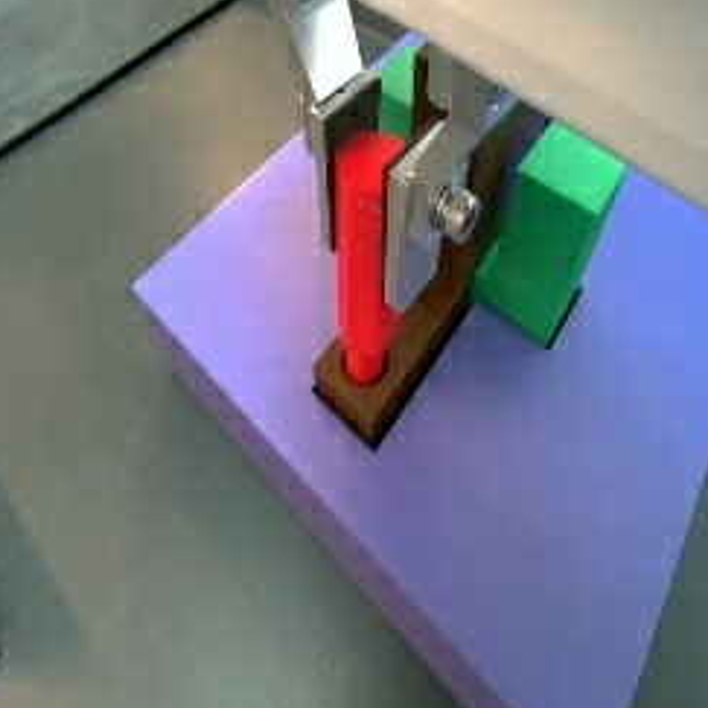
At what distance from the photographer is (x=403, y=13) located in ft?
0.258

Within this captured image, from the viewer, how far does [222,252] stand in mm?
224

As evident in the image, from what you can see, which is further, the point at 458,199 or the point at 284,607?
the point at 284,607

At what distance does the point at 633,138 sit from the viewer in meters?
0.062

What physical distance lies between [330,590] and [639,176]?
0.223 m

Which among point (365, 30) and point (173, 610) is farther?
point (365, 30)

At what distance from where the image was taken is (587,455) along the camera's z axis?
17.1 centimetres

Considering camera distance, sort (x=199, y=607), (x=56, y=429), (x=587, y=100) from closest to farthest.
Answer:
(x=587, y=100), (x=199, y=607), (x=56, y=429)

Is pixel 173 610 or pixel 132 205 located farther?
pixel 132 205

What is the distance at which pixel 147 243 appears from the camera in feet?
1.000

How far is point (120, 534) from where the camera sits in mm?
218

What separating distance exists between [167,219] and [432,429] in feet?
0.755

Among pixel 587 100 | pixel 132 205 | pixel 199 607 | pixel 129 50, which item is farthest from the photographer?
pixel 129 50

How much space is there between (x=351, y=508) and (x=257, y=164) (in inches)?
9.35

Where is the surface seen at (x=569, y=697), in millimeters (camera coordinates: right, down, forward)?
(65, 78, 137)

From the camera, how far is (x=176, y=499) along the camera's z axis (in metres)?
0.225

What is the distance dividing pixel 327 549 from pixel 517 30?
176 mm

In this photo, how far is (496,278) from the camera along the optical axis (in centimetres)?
19.2

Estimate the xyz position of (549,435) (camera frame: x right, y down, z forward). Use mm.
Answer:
(75, 24, 175)

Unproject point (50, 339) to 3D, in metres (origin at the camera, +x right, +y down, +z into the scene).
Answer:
(-0.184, -0.007, 0.272)

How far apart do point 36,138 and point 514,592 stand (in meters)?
0.420

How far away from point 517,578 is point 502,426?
4.3 centimetres

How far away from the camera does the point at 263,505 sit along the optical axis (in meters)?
0.223
